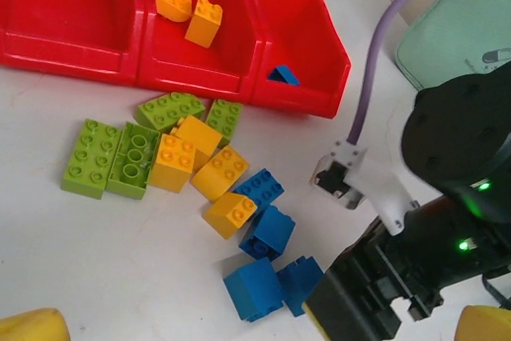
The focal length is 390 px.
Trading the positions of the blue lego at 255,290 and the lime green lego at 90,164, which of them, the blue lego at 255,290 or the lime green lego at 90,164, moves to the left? The blue lego.
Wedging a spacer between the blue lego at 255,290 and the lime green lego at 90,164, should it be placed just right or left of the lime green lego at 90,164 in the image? Right.
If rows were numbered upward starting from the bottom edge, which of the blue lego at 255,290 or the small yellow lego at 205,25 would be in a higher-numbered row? The small yellow lego.
